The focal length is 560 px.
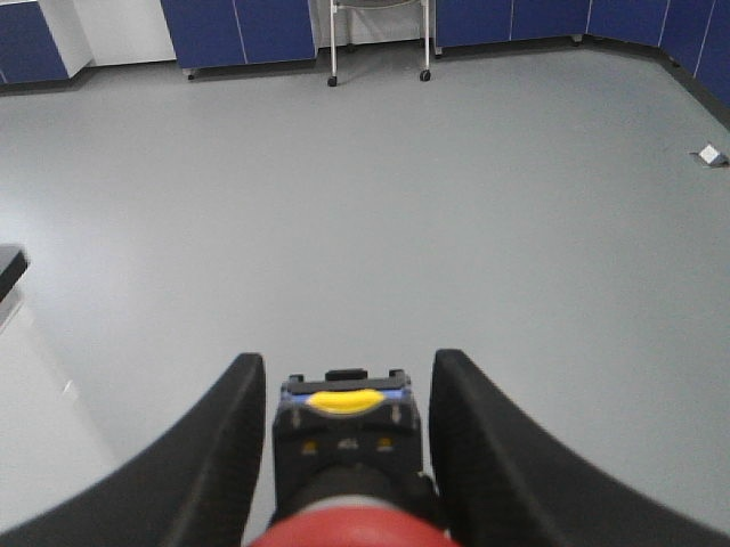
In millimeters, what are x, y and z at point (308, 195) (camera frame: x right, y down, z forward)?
(-161, -205, 2142)

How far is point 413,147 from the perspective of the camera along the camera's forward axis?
2.364 m

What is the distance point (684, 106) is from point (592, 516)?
278.4 centimetres

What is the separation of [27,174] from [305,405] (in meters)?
2.851

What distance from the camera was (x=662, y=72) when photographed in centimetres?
270.1

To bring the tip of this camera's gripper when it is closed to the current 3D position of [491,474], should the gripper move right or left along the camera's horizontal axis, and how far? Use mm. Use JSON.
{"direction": "right", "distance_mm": 20}

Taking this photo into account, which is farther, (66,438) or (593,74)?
(593,74)

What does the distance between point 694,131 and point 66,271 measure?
2.387 meters

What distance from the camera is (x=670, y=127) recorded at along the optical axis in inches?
89.49

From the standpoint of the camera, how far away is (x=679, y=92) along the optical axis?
2.512 m

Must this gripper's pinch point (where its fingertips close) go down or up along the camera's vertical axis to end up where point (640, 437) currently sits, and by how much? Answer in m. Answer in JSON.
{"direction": "down", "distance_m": 0.373}

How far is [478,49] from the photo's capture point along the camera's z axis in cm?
322.1

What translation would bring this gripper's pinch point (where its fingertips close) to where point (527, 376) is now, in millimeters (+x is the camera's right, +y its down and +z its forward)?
(429, 280, 1254)

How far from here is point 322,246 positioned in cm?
187.0

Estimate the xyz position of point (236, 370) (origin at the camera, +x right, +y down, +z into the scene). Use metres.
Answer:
(-0.022, 0.023, 0.107)

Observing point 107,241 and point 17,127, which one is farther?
point 17,127

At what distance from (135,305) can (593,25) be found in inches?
104.56

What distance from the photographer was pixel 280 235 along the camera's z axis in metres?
1.950

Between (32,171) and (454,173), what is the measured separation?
188.0 centimetres

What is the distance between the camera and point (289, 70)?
3300mm

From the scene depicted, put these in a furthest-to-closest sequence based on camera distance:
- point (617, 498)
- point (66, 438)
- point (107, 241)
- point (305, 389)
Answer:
1. point (107, 241)
2. point (66, 438)
3. point (305, 389)
4. point (617, 498)

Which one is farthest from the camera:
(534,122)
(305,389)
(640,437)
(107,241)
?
(534,122)

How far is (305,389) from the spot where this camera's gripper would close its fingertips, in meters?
0.011

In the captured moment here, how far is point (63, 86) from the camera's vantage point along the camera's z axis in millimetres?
3539

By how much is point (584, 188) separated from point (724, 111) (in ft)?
2.572

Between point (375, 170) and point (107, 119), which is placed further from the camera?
point (107, 119)

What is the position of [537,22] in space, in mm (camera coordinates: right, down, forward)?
(985, -1198, 2989)
